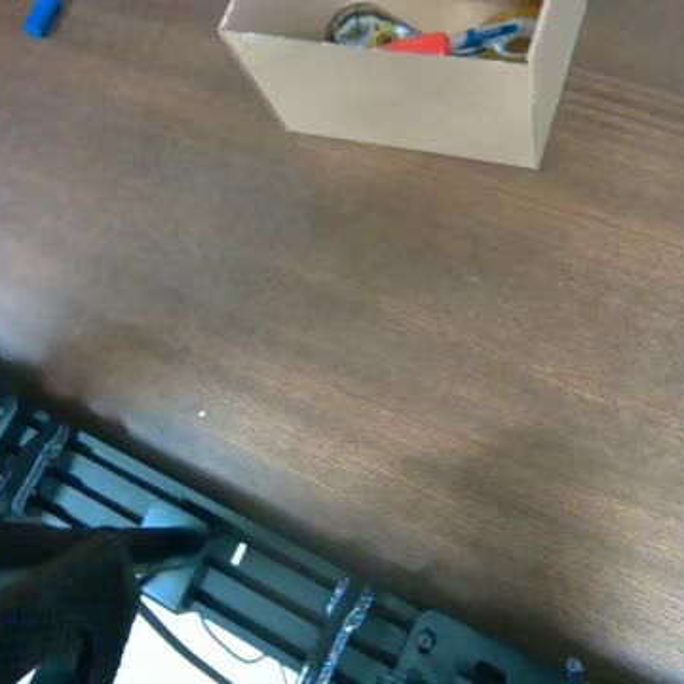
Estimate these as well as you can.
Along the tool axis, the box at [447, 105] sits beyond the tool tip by 0.31 meters.
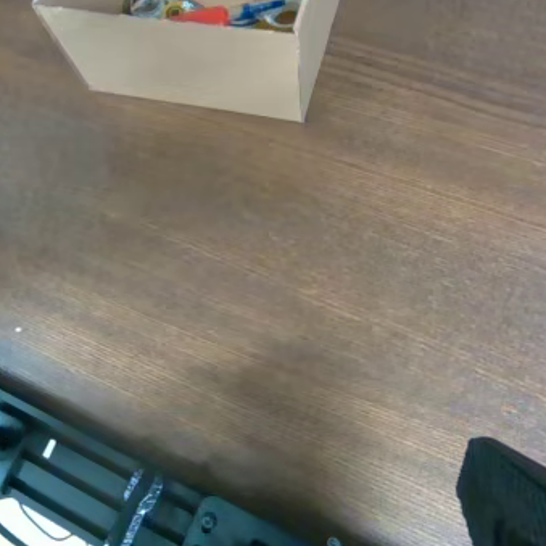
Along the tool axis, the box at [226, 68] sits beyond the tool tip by 0.31 meters.
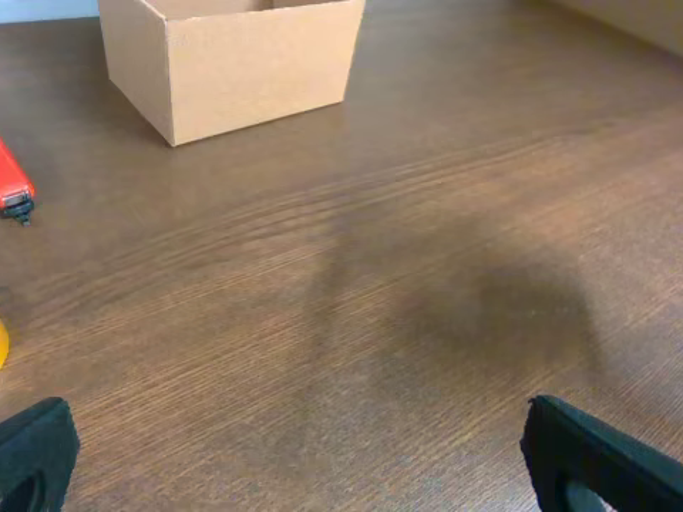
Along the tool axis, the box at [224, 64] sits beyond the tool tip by 0.32 meters.
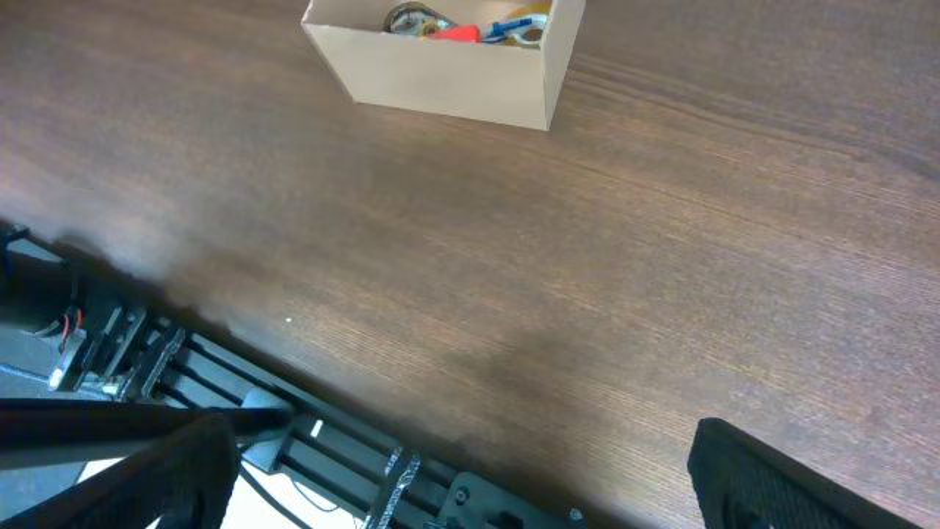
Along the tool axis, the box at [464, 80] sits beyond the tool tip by 0.32 meters.
